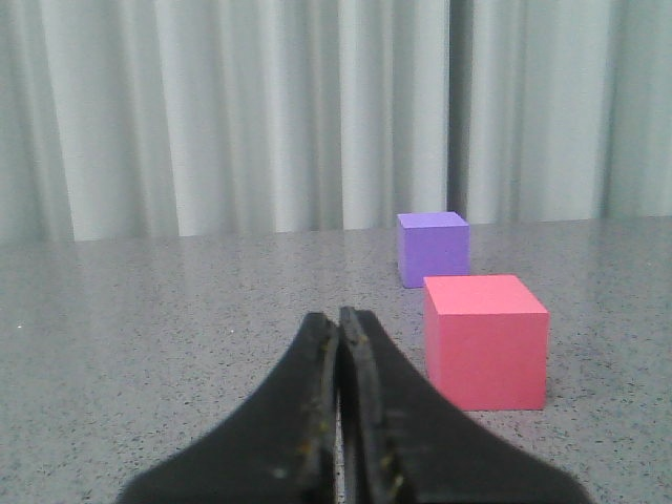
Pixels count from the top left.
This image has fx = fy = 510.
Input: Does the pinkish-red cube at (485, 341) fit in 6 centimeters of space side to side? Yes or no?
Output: No
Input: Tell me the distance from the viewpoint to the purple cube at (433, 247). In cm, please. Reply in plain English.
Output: The range from the camera to the purple cube at (433, 247) is 48.4 centimeters.
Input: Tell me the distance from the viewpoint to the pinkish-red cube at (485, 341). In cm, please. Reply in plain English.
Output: The range from the camera to the pinkish-red cube at (485, 341) is 29.0 centimeters.
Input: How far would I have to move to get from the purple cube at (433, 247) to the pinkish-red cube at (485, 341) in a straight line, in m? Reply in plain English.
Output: The distance from the purple cube at (433, 247) to the pinkish-red cube at (485, 341) is 0.200 meters.
